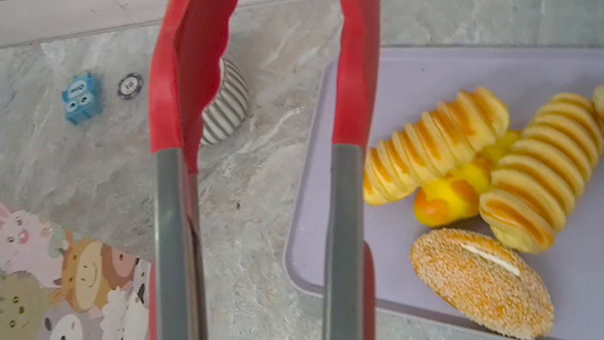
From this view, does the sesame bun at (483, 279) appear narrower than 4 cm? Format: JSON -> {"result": false}
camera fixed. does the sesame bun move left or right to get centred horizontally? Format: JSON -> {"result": "left"}
